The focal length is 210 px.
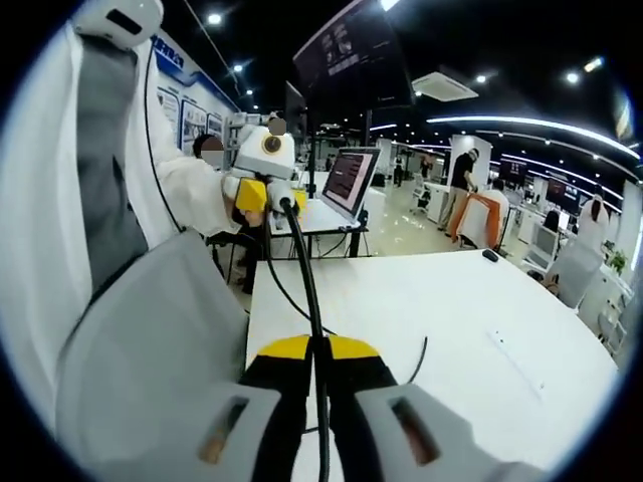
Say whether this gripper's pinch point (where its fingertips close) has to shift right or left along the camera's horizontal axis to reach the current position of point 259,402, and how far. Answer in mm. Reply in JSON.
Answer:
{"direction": "left", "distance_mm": 23}

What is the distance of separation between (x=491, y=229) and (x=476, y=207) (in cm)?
33.6

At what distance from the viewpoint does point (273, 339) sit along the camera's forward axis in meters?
0.397

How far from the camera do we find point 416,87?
2510mm

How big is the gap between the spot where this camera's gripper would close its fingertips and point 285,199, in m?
0.105

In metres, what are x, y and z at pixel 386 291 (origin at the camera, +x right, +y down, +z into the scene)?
(0.187, 0.143, 0.574)

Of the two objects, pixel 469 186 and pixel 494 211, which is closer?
pixel 494 211

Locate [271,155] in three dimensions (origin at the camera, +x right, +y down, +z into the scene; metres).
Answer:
(-0.061, -0.108, 0.244)

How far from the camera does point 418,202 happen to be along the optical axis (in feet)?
14.097

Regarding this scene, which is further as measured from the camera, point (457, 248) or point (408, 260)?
point (457, 248)

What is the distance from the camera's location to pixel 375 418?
0.141 feet

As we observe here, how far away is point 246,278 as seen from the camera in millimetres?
1789

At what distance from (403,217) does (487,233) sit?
7.097ft

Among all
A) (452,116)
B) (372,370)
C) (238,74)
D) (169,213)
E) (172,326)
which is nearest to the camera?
(372,370)

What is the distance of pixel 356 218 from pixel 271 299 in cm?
33.3

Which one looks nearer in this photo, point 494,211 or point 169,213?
point 169,213

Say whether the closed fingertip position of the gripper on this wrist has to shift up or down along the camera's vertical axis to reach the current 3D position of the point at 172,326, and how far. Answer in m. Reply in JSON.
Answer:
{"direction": "down", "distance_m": 0.065}

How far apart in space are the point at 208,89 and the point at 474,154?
458.1 cm

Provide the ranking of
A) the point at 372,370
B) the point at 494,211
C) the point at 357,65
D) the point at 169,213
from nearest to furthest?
1. the point at 372,370
2. the point at 169,213
3. the point at 357,65
4. the point at 494,211

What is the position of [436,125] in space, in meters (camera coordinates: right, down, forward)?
(3.129, -3.163, 4.472)

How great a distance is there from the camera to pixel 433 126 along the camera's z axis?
14.795ft

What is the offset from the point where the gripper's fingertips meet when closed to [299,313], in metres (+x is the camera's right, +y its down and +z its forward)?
(-0.054, 0.108, 0.352)

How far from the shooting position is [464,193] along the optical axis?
2851 mm

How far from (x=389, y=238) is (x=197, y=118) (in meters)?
3.411

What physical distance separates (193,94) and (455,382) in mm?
3590

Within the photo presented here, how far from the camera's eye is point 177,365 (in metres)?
0.216

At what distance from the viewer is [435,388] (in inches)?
11.03
